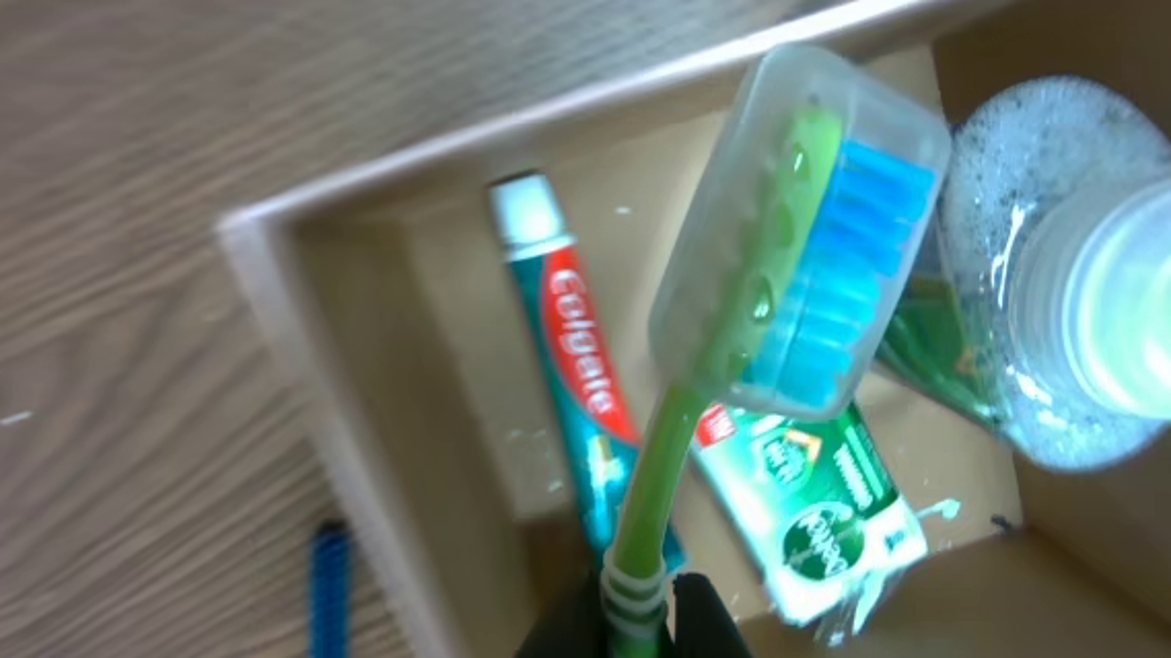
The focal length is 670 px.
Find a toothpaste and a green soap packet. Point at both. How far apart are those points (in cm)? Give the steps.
Toothpaste: at (599, 436), depth ≈ 21.6 cm
Green soap packet: at (820, 513), depth ≈ 21.6 cm
Offset in the image plane ≈ 7.5 cm
Depth offset = 21.6 - 21.6 = 0.0 cm
Straight-line distance = √(offset in the image plane² + depth offset²) = √(7.5² + 0.0²) = 7.5 cm
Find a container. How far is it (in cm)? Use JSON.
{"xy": [1104, 619], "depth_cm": 20.2}
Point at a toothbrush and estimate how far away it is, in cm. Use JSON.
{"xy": [778, 293], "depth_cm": 8.9}
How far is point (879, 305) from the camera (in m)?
0.09
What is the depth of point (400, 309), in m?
0.19
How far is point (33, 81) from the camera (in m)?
0.20
